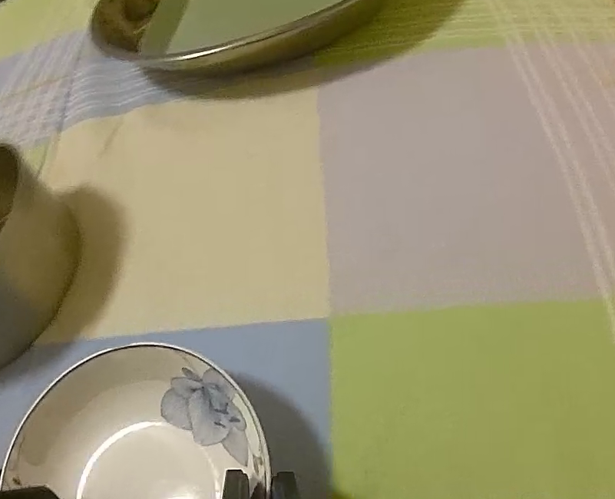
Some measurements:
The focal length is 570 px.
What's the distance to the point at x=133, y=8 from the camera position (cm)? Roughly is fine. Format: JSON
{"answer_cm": 34}
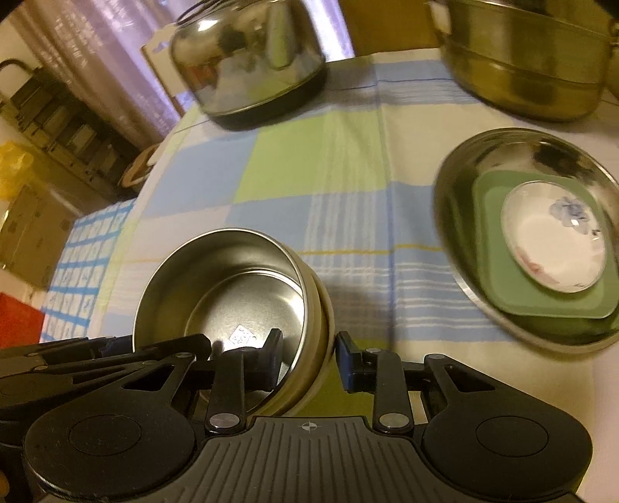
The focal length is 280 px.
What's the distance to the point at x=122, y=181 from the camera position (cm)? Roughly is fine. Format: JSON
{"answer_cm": 161}
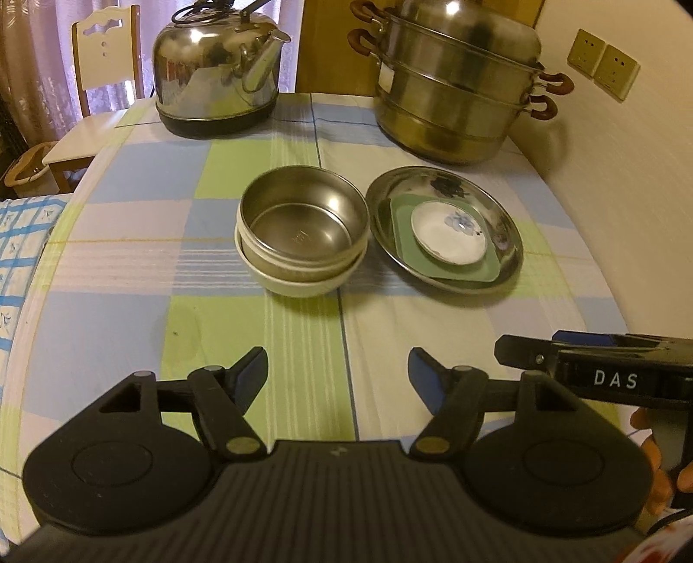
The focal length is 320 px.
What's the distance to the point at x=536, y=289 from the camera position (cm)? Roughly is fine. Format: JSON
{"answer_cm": 37}
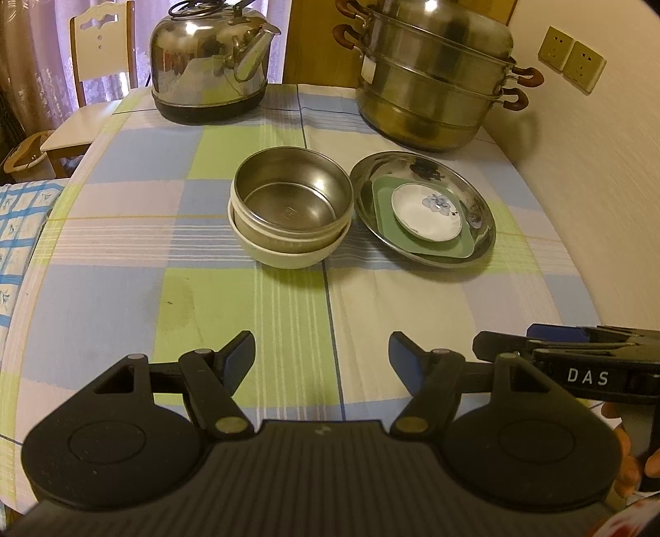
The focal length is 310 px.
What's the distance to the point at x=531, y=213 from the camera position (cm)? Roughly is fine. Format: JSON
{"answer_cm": 47}
